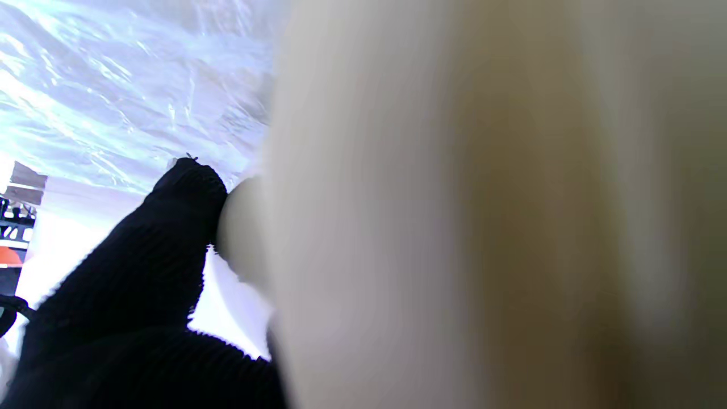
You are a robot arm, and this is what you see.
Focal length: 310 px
From the lens, the surface at (73, 104) is about 11.6 cm away.
From the surface at (73, 104) to the surface at (168, 86) it is 4.8 cm.
The distance between the lens and the surface at (28, 161) is 17.6 cm.
